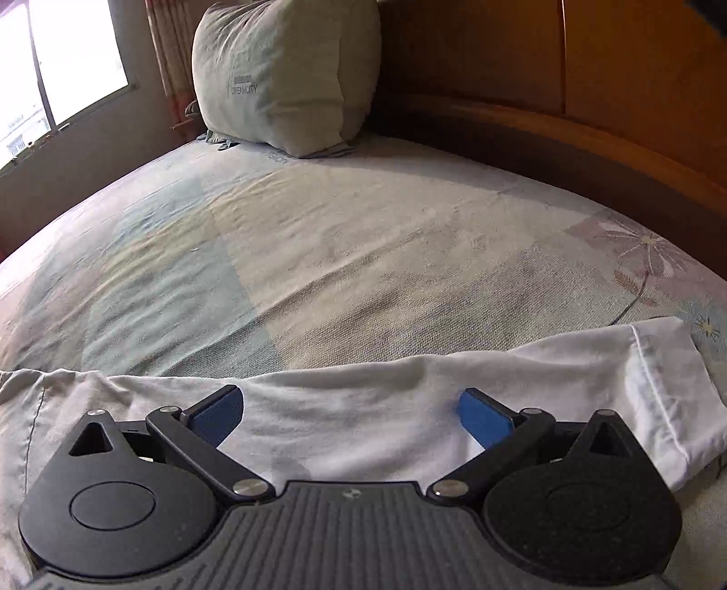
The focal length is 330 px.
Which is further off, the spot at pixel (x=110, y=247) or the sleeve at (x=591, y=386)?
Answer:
spot at pixel (x=110, y=247)
